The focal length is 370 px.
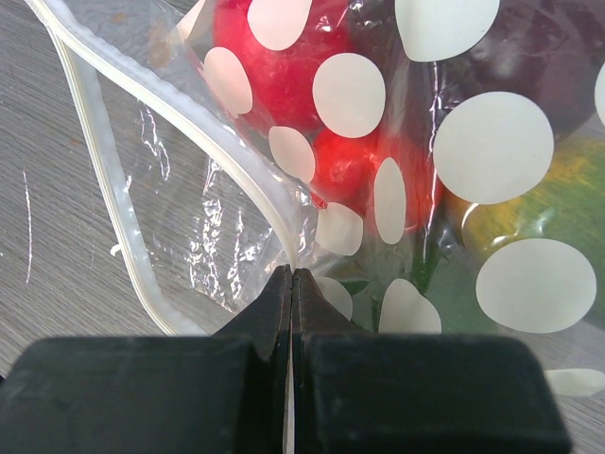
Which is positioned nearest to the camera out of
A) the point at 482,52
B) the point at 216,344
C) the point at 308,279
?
the point at 216,344

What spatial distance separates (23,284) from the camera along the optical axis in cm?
25.3

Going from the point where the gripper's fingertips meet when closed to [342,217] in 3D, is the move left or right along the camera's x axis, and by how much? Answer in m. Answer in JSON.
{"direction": "right", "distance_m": 0.021}

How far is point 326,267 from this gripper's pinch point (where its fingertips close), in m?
0.017

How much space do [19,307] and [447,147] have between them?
0.938ft

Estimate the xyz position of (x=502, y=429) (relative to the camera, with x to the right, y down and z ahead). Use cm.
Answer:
(1.6, 1.6, 2.9)

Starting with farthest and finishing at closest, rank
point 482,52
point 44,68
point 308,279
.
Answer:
point 44,68 → point 308,279 → point 482,52

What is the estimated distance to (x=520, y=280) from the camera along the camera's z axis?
108 millimetres

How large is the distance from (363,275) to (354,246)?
0.041ft

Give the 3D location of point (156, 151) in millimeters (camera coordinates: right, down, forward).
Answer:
(-92, -52, 241)

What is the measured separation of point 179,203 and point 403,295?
0.159 metres

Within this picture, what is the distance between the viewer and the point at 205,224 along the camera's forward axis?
0.230 metres

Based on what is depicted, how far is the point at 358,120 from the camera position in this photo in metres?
0.135

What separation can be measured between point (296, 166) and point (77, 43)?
0.100 meters

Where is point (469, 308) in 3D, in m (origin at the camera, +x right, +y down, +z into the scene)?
(0.053, 0.024, 0.115)

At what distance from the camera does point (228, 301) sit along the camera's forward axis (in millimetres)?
221

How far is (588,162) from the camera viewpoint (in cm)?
9.8

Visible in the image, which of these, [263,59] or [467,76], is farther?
[263,59]

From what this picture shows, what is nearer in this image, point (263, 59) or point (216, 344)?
point (216, 344)

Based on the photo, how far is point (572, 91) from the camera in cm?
9.7

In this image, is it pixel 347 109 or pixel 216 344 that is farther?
pixel 347 109

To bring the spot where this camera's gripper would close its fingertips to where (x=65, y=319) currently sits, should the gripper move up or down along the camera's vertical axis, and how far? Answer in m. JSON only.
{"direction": "down", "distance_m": 0.040}

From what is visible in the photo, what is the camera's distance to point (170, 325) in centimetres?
21.9

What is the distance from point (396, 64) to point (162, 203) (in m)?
0.172

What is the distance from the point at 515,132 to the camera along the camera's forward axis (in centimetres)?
10.0

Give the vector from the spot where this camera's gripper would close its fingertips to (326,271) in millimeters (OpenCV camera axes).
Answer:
(14, -1, 7)

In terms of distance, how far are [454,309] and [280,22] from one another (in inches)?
4.58
